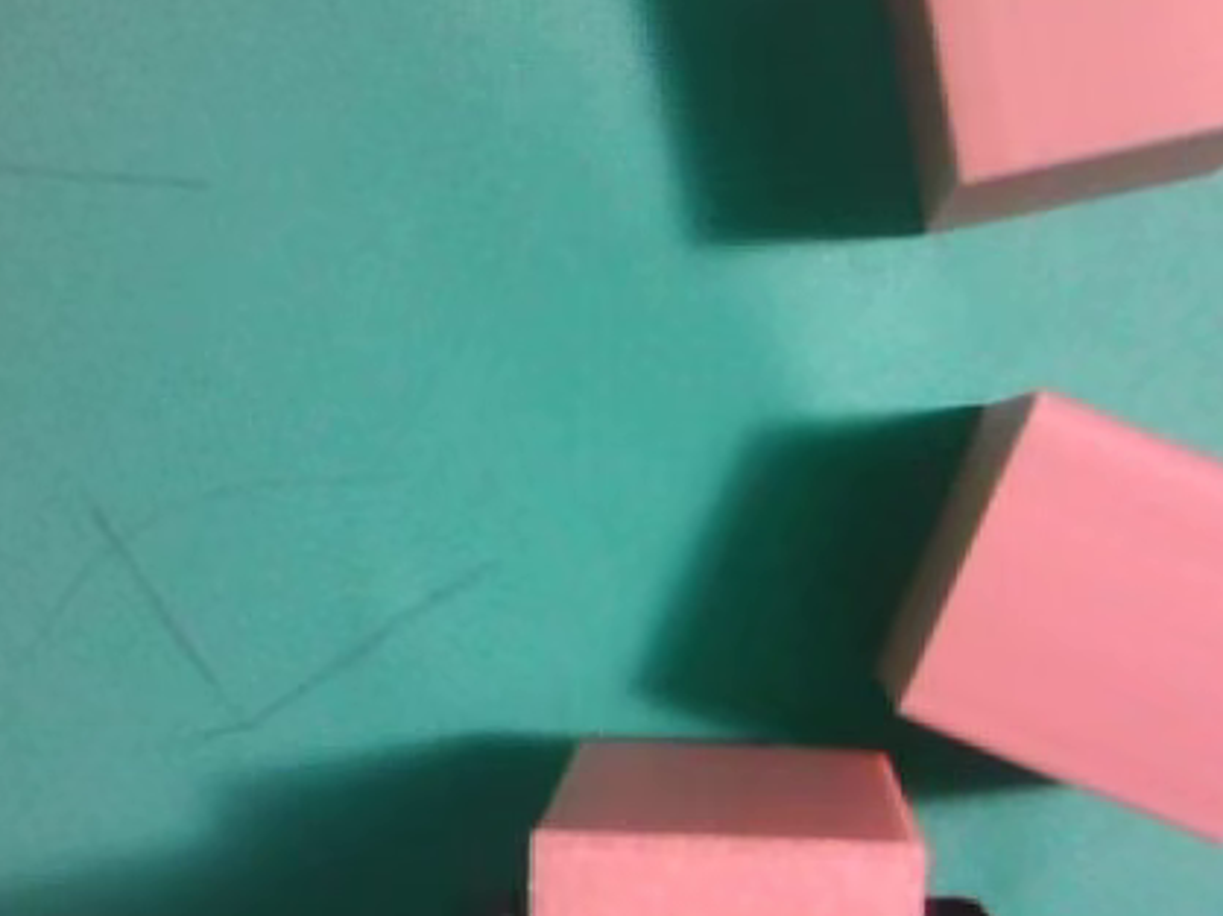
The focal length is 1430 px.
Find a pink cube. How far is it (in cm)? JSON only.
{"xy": [1081, 62], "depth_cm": 11.6}
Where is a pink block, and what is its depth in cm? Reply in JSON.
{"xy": [1119, 616], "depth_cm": 12.2}
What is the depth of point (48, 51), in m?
0.148
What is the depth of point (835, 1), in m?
0.144
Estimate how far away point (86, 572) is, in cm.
15.4
